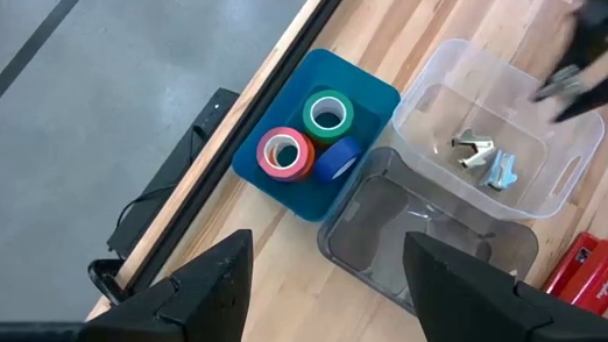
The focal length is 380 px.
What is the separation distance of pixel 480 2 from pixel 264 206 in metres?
0.415

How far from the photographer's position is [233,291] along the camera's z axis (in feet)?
0.270

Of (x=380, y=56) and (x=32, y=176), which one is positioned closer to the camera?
(x=380, y=56)

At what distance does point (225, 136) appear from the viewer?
0.494m

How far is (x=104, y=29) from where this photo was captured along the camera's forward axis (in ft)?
5.187

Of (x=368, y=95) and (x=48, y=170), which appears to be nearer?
(x=368, y=95)

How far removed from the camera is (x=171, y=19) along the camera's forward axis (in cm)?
157.5

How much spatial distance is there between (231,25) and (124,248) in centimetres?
105.9

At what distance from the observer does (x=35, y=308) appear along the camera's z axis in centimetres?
129.5

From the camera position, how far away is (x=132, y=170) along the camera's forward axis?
1.414 meters

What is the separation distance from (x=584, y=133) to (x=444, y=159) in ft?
0.521

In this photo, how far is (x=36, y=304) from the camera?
1.300 metres

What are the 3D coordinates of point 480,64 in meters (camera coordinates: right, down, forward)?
(0.238, -0.143, 0.518)

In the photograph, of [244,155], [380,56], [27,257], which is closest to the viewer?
[244,155]

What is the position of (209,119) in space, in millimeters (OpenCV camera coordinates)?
(-230, -125, 915)

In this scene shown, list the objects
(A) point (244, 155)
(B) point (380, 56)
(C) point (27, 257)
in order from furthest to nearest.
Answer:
(C) point (27, 257), (B) point (380, 56), (A) point (244, 155)

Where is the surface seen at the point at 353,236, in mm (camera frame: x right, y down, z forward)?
(61, 82, 466)

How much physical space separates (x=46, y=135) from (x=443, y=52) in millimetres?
1536

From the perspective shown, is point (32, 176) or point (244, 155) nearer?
point (244, 155)

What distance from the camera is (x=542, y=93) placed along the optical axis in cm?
36.4

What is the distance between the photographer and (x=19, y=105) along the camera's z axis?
150.9 cm

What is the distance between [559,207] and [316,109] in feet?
1.062

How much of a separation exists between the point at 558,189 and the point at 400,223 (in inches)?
7.93
